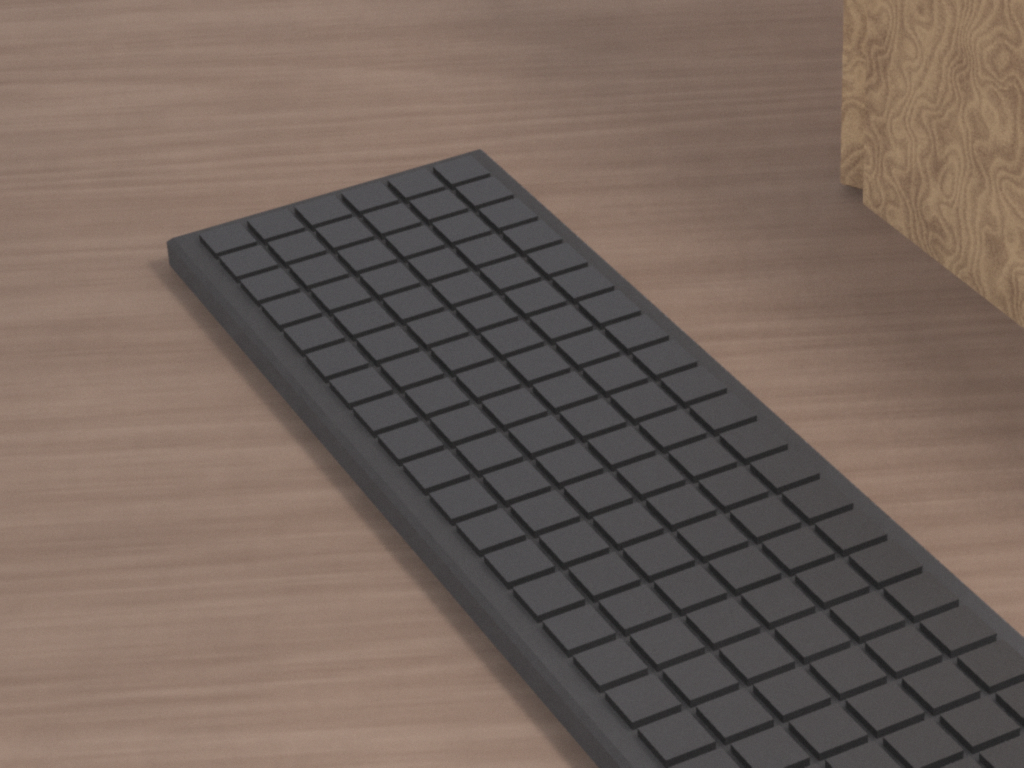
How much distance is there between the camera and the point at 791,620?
34.20 inches

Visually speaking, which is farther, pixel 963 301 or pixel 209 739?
pixel 963 301

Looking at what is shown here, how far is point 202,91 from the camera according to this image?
1202 millimetres

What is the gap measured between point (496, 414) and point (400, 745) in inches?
5.85

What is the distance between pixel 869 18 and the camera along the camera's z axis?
41.65 inches

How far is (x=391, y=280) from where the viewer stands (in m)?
1.037

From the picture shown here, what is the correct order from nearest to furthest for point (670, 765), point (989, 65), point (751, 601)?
point (670, 765) → point (751, 601) → point (989, 65)

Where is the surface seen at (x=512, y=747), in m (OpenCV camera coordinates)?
(0.000, 0.105, 0.849)

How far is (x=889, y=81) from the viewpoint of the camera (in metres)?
1.058

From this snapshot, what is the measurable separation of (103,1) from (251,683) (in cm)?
48.3

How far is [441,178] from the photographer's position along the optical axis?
3.612 ft

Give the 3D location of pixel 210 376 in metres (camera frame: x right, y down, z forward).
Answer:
(-0.105, -0.003, 1.022)

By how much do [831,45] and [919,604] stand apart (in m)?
0.399

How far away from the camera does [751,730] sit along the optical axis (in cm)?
82.6

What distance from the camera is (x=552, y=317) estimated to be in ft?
3.319

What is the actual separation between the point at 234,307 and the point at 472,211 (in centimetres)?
10.3

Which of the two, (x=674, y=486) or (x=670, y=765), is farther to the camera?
(x=674, y=486)
